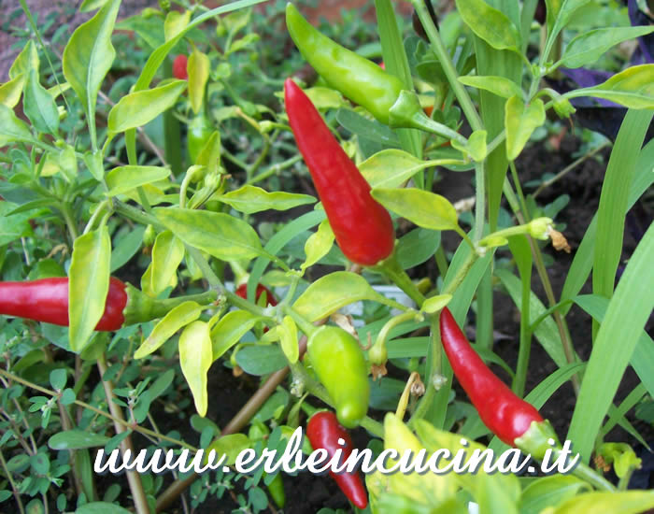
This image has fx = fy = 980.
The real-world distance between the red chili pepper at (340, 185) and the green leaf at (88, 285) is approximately 77 millimetres.
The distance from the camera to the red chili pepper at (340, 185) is 276 millimetres.
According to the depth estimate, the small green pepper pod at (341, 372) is 269 millimetres from the camera.
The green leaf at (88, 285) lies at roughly 277 millimetres from the camera.
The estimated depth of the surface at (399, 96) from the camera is 303 millimetres.
